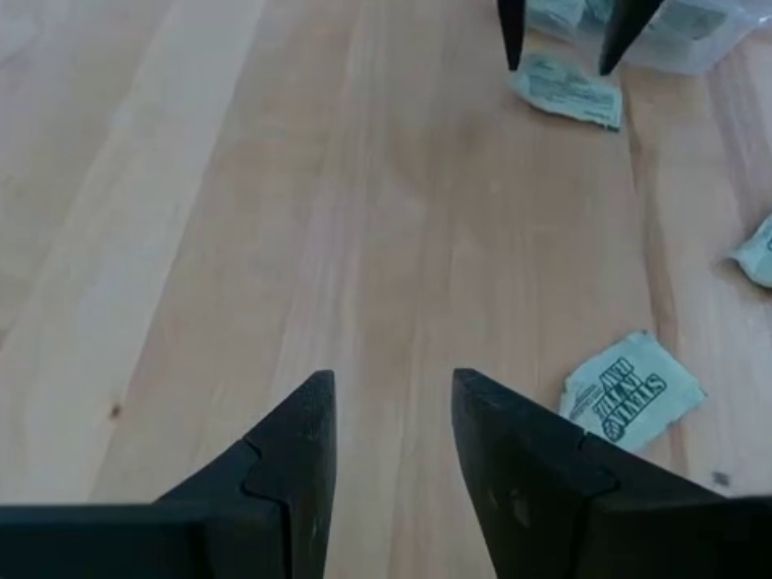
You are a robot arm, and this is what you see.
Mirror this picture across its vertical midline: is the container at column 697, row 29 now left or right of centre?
left
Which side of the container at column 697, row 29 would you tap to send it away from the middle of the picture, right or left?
left
